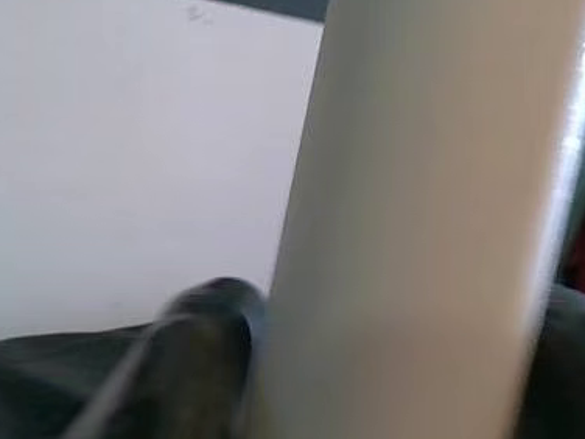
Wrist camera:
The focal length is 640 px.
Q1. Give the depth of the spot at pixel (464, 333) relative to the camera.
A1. 2.5 inches

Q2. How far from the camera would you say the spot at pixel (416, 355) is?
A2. 2.5 inches

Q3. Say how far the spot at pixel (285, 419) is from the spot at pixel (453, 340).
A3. 0.8 inches

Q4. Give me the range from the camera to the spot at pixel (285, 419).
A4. 2.7 inches

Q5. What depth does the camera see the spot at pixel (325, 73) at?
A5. 2.8 inches

